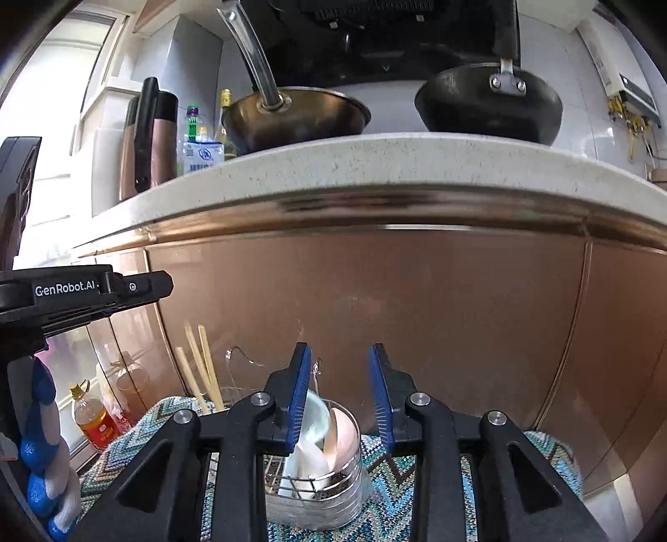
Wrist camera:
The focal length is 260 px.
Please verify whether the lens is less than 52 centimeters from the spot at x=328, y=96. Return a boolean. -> True
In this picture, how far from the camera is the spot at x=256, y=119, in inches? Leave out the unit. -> 15.3
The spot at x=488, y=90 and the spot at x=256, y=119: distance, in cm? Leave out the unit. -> 40.6
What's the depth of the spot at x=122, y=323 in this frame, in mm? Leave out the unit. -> 397
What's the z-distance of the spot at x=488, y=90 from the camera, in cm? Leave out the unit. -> 26.2
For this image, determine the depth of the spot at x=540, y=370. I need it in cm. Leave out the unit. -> 21.9
